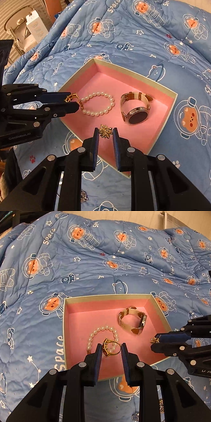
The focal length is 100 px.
<question>Where along the depth axis is the pink box @ (73, 315), counting from the camera, in centimeters? Format: JSON</question>
<answer>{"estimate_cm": 21.2}</answer>
<question>the spot at (96, 305) further than 10cm from cam
Format: JSON</question>
<answer>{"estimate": true}</answer>
<question>Tell me how far into the scene the spot at (43, 262) sits, measured from the camera. I need it in centimeters. Format: JSON</question>
<answer>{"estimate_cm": 23.7}</answer>
<question>Between the spot at (96, 366) and the spot at (36, 320), which is further from where the shot was taken? Format: JSON</question>
<answer>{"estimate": "spot at (36, 320)"}</answer>
